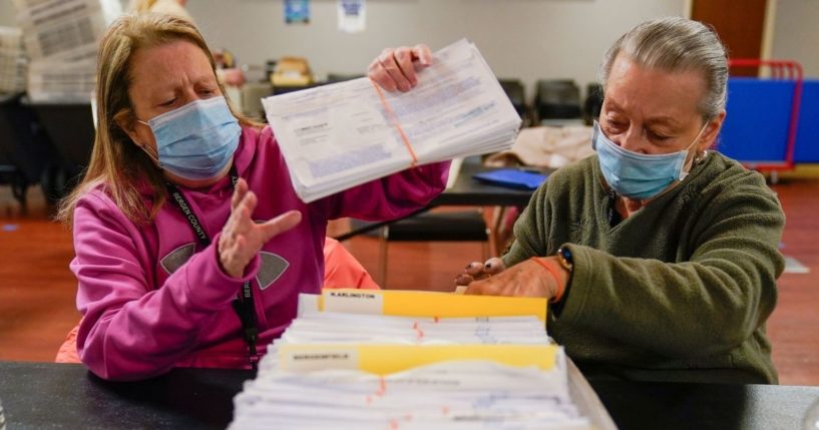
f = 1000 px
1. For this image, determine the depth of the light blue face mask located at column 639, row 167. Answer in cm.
125.9 centimeters
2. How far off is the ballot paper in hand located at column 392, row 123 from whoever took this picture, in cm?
108.3 centimeters
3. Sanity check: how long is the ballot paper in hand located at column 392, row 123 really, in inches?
9.8 inches
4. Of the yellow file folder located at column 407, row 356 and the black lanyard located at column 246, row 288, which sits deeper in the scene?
The black lanyard
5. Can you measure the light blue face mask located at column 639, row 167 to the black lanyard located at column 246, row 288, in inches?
20.3 inches
